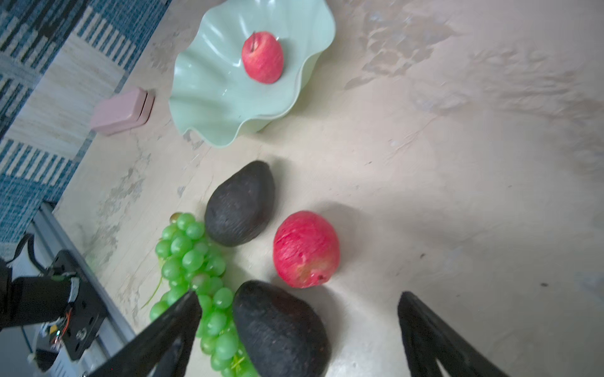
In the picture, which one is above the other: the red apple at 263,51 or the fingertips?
the red apple at 263,51
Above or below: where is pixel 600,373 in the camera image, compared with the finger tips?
below
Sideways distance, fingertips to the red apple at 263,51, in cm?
left by 4.0 cm
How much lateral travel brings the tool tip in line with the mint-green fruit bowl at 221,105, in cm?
left by 11.2 cm
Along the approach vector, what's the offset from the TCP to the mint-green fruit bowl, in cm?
27.4 cm
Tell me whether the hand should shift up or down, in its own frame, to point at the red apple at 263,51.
up
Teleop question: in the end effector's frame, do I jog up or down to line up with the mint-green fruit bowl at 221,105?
up
